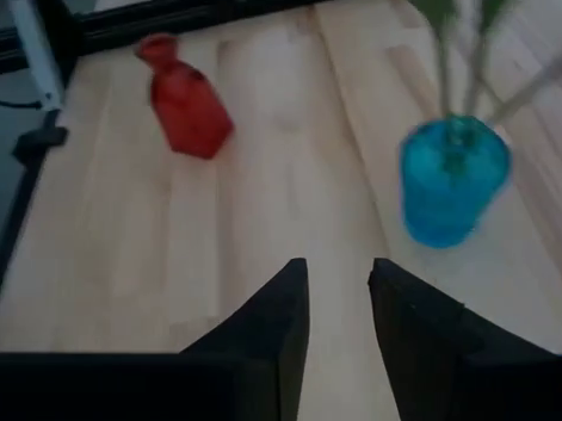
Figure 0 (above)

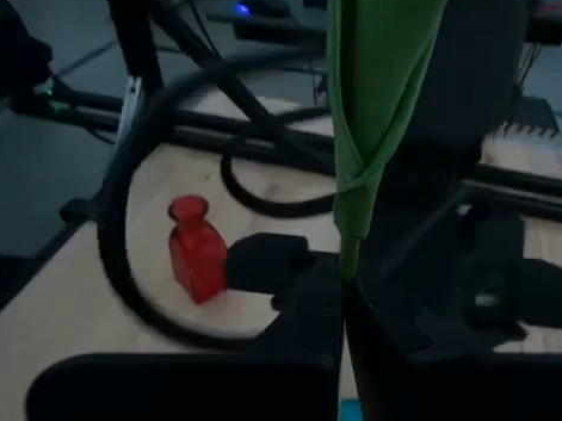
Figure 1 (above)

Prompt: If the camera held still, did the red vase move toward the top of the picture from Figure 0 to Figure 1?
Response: No

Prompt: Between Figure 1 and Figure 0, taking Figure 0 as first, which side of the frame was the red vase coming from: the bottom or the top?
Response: The top

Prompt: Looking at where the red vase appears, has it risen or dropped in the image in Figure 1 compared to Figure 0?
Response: Dropped

